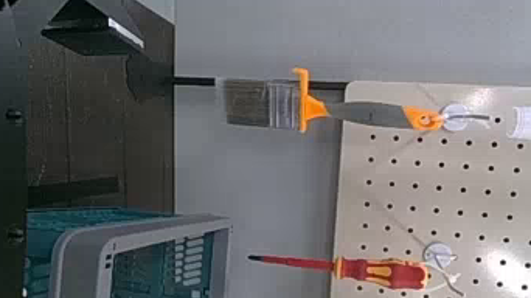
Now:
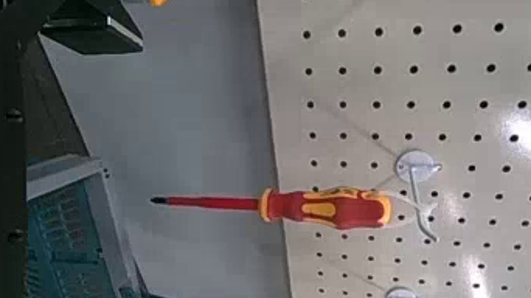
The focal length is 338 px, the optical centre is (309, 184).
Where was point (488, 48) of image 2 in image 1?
[485, 180]
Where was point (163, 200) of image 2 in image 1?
[258, 258]
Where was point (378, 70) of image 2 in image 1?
[415, 186]
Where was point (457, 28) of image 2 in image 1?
[465, 166]
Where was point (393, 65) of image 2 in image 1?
[425, 184]
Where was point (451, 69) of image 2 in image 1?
[462, 190]
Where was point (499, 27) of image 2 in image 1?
[491, 168]
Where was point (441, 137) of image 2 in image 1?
[457, 235]
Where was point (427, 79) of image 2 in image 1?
[447, 195]
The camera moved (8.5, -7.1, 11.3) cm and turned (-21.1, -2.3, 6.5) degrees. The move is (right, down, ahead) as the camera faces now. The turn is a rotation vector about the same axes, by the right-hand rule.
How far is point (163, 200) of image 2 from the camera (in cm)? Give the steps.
Match in image 1: (258, 258)
Lens distortion: small
Corrected for the turn = (258, 258) rotated by (21.1, 2.3, -6.5) degrees = (274, 137)
Shift in x = 274 - 163 = 111 px
Pixels from centre = 274 - 309 = -35 px
Depth = (focal length × move right - pixels from centre × move ahead) / shift = (338 × 8.5 - (-35) × 11.3) / 111 = (2873 - (-395.5)) / 111 = 3268.5 / 111 = 29.4 cm
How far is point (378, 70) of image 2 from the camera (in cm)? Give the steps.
Match in image 1: (415, 186)
Lens distortion: small
Corrected for the turn = (415, 186) rotated by (21.1, 2.3, -6.5) degrees = (431, 41)
Shift in x = 431 - 378 = 53 px
Pixels from centre = 431 - 309 = 122 px
Depth = (focal length × move right - pixels from centre × move ahead) / shift = (338 × 8.5 - 122 × 11.3) / 53 = (2873 - 1378.6) / 53 = 1494.4 / 53 = 28.2 cm
